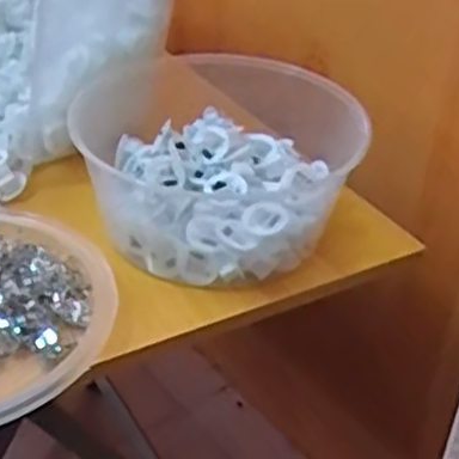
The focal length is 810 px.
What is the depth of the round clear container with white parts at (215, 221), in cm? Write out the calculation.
Opposite edges: (68, 131), (371, 131)
Actual size ~ 25.8 cm
Apparent size = 371 - 68 = 303 px
Distance from the camera = focal length * actual size / apparent size = 810 * 25.8 / 303 = 69.0 cm
